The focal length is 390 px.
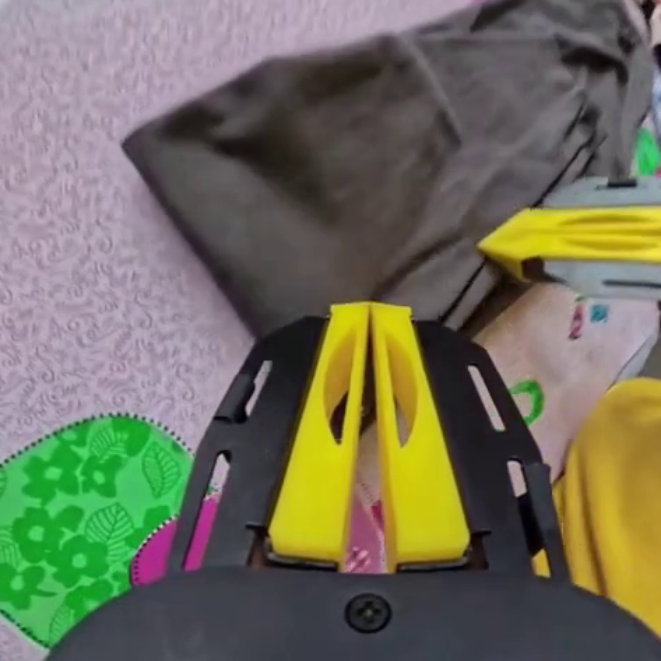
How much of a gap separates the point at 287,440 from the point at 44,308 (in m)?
0.138

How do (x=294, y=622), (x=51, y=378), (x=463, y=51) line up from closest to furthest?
(x=294, y=622) < (x=51, y=378) < (x=463, y=51)

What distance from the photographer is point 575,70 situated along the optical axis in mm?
292

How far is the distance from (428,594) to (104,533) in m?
0.178

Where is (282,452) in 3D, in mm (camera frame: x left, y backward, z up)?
(10, -79, -25)

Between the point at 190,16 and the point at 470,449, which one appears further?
the point at 190,16

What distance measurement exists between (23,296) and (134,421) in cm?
7.5

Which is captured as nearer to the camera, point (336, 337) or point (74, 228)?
point (336, 337)

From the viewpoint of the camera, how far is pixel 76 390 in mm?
155

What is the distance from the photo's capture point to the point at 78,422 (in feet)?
0.513

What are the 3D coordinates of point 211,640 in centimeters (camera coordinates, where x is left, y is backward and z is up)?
(1.7, -4.4, -4.3)

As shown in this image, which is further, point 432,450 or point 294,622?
point 432,450

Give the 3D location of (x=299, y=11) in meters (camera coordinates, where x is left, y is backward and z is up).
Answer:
(0.021, -0.186, 0.187)

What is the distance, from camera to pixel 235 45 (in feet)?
0.568

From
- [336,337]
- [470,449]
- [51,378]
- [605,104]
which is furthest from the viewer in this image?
[605,104]

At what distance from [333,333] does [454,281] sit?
136 millimetres

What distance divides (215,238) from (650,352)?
521mm

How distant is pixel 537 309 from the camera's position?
11.13 inches

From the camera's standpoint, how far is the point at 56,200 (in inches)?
5.72

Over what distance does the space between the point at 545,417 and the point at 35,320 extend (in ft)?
1.151

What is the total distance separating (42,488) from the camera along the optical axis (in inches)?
5.81

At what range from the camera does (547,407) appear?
0.294 metres

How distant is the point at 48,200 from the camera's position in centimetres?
14.4
